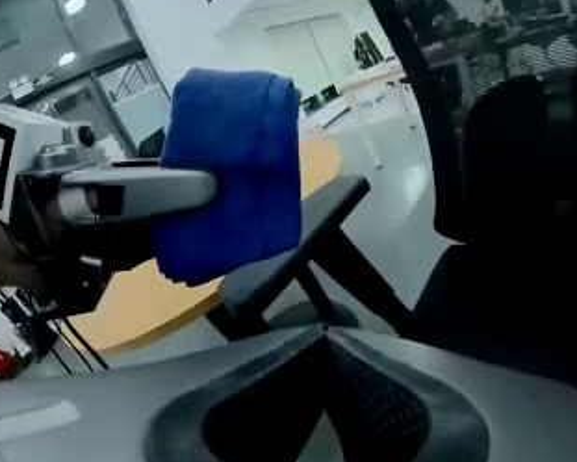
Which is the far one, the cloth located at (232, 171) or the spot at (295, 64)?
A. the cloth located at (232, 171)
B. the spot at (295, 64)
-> B
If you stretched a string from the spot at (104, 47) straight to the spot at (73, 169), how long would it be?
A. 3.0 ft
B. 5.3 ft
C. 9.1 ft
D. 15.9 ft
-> D
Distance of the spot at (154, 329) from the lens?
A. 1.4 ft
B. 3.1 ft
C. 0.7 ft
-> A
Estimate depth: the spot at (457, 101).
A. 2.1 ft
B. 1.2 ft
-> B
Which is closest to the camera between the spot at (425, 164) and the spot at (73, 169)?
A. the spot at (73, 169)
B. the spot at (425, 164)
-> A
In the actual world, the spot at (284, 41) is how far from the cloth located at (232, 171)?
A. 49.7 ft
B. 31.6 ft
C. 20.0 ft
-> C
